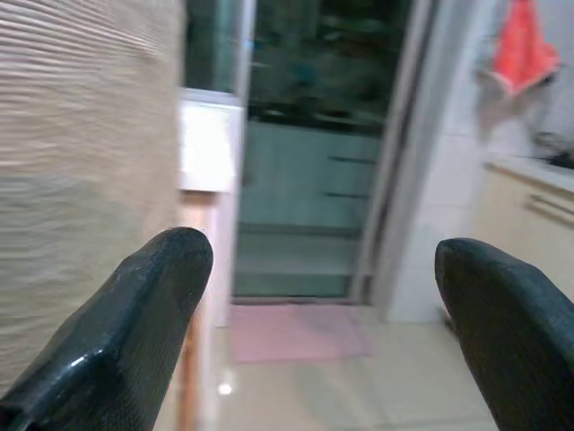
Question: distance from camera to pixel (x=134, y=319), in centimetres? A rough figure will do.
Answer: Somewhere near 6 centimetres.

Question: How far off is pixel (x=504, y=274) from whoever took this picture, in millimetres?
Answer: 75 millimetres from the camera.

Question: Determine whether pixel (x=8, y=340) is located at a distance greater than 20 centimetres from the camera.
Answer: no

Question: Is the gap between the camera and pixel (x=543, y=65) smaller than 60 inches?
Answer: yes

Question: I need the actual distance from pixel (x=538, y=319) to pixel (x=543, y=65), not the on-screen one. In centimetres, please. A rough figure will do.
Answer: About 120 centimetres.

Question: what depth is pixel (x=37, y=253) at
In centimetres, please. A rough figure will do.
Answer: I'd say 10 centimetres.

